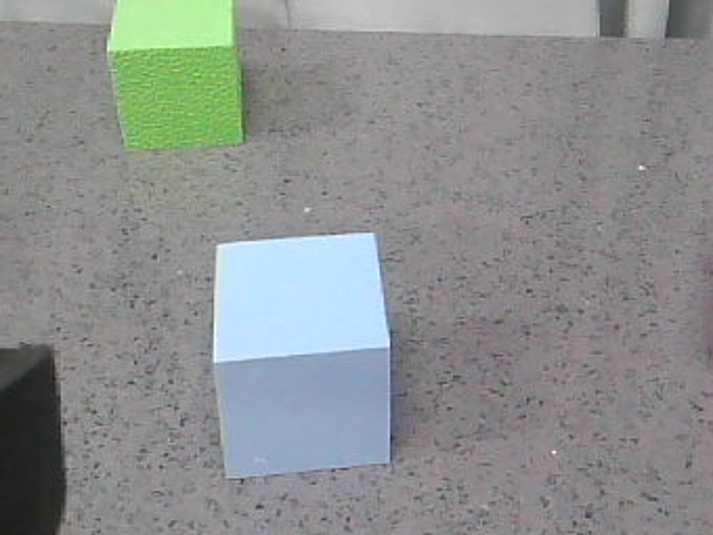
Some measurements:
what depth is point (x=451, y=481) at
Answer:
38.3 cm
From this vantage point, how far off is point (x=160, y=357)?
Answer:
43.3 cm
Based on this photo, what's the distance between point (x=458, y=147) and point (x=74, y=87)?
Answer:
22.3 cm
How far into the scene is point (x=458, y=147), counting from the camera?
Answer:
54.2 cm
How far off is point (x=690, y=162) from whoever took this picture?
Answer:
52.6 cm
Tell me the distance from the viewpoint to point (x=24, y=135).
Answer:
55.6 cm
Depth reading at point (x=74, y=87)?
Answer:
59.1 cm
